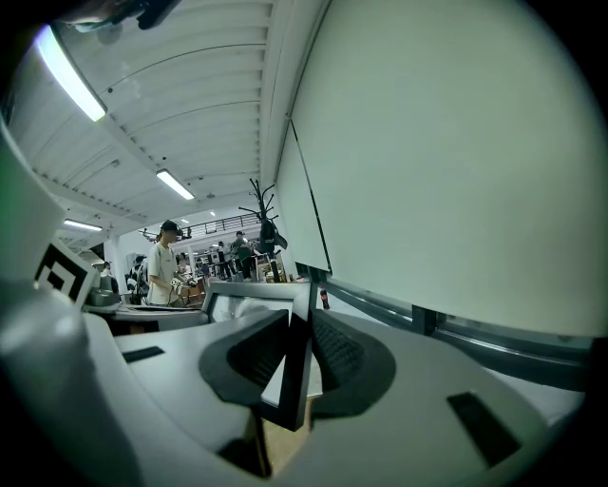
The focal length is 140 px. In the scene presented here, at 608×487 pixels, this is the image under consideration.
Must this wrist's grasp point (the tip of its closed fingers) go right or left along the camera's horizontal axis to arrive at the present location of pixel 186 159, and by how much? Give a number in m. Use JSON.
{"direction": "left", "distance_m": 1.961}

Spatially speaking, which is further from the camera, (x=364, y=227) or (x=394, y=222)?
(x=364, y=227)

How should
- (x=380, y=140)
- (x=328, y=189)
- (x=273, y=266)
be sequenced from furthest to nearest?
(x=273, y=266), (x=328, y=189), (x=380, y=140)

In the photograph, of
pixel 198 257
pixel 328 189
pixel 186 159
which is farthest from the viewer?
pixel 198 257

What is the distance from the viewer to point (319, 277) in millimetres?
2153

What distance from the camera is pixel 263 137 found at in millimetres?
1843

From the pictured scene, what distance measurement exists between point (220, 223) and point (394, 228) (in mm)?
4846

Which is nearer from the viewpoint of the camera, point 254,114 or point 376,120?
point 376,120

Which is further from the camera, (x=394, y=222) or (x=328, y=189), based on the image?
(x=328, y=189)

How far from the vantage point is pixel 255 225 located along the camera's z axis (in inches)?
178.24

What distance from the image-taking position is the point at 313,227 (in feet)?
5.005

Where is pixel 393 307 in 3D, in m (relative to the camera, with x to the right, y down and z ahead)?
(0.672, 0.499, 0.914)

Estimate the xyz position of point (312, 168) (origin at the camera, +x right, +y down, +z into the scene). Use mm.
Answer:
(77, -653, 1225)

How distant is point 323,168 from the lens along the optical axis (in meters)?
1.038

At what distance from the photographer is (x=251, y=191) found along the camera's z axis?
3.821m

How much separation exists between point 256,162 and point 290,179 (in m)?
1.265

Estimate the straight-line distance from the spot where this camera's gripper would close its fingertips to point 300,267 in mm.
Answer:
2949

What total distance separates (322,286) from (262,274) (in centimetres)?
247.8

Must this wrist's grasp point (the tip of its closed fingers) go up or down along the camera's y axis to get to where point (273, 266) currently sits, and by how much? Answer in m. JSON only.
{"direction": "down", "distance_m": 0.179}

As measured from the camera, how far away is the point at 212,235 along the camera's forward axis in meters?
4.204

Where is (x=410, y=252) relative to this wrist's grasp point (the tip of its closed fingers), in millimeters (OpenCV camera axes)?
(449, -4, 405)

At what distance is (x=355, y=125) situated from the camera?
604mm

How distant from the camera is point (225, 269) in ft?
14.591

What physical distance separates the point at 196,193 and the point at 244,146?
186.5 cm

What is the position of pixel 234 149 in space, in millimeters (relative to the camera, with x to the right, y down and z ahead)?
(-1191, -1561, 2091)

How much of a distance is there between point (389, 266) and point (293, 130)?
1705 mm

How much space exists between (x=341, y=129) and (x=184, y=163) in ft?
8.697
